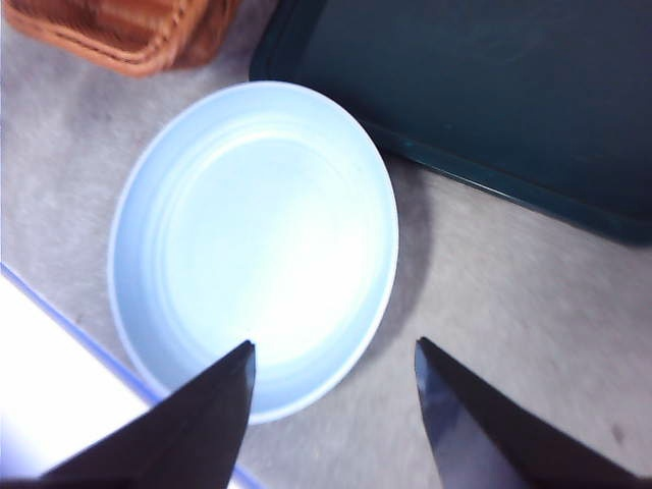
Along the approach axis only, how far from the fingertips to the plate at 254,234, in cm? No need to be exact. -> Along the tool axis, the plate at 254,234 sits beyond the tool tip by 18 cm.
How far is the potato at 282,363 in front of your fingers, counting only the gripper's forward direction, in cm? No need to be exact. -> I can't see the potato here.
